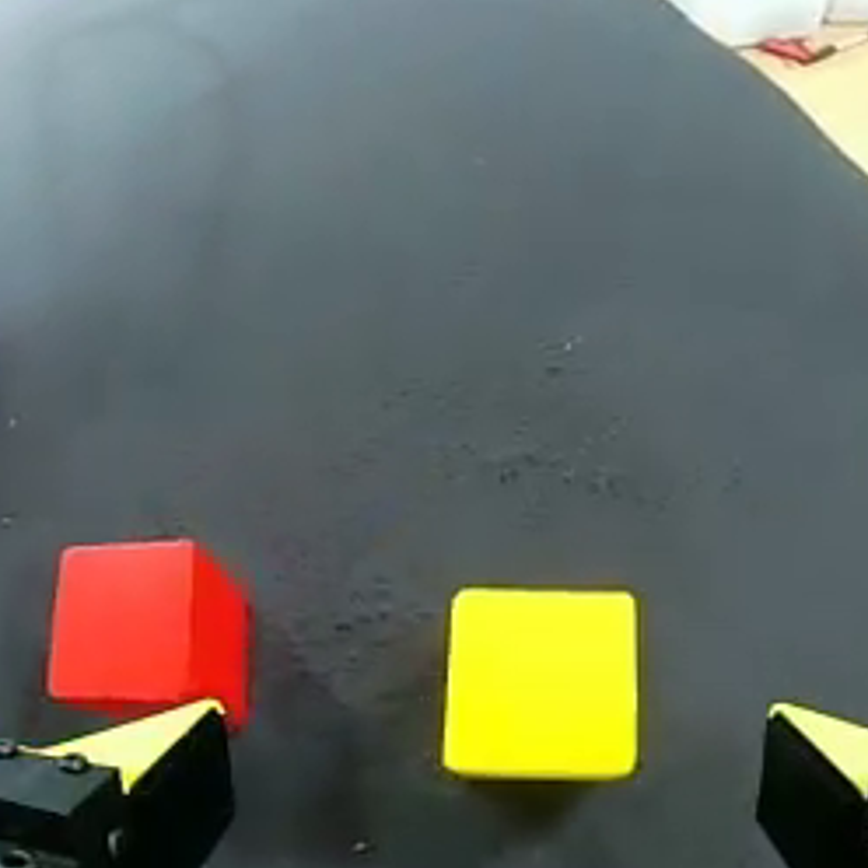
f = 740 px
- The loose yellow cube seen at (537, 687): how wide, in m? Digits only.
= 0.032
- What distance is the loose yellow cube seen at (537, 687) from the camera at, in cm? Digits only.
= 11.6
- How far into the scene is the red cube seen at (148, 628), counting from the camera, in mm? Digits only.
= 121
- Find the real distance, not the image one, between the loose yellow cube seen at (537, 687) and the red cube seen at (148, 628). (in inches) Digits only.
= 2.8
